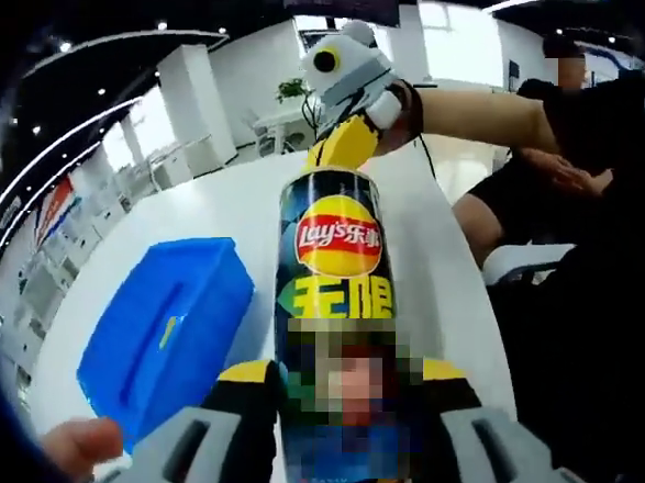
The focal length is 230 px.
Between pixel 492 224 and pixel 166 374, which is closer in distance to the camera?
pixel 166 374

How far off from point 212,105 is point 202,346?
15.096 ft

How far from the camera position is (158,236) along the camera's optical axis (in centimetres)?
46.7

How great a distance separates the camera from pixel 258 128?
204.5cm

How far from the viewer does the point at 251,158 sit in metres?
3.823

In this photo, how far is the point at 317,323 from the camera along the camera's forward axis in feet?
0.296

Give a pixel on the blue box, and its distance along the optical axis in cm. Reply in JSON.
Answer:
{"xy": [164, 328], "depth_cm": 23.7}

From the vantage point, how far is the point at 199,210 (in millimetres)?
510

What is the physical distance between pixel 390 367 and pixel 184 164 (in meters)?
3.250

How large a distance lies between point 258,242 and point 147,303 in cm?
19.5

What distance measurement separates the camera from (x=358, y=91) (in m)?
0.184

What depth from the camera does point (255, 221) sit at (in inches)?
15.42

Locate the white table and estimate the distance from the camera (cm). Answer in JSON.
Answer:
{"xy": [235, 208], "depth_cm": 45.7}

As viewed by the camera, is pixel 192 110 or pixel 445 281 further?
pixel 192 110

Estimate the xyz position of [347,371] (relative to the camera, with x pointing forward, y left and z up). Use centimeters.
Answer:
(7.9, -0.9, -5.0)

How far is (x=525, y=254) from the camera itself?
0.963 ft

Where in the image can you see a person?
(576, 147)

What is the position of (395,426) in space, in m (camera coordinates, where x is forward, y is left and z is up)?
(0.065, -0.027, -0.072)

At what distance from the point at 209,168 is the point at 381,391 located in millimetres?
4535

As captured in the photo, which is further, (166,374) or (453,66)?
(453,66)
